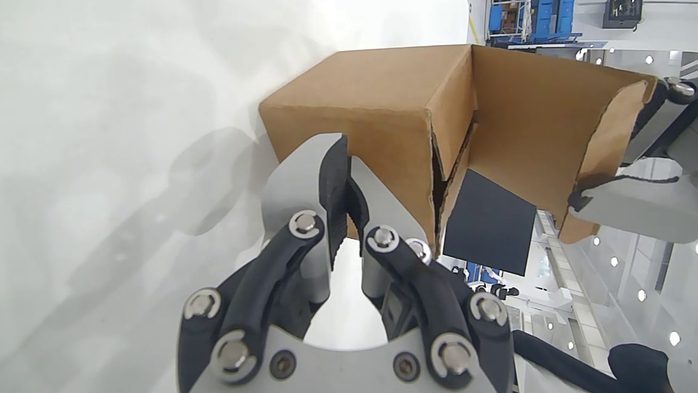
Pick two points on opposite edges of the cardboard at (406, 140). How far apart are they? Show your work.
Physical size ≈ 15.8 cm
Opposite edges: (262, 117), (614, 174)
Apparent size = √((614 − 262)² + (174 − 117)²) = 357 px
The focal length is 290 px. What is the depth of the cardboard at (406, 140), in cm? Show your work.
Distance from the camera = focal length × physical size / apparent size = 290 × 15.8 / 357 = 12.8 cm
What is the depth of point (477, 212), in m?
1.123
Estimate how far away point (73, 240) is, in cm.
8.0
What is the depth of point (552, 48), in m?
5.945
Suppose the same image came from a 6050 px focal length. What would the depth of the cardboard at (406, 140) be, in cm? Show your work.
Distance from the camera = focal length × physical size / apparent size = 6050 × 15.8 / 357 = 267.8 cm
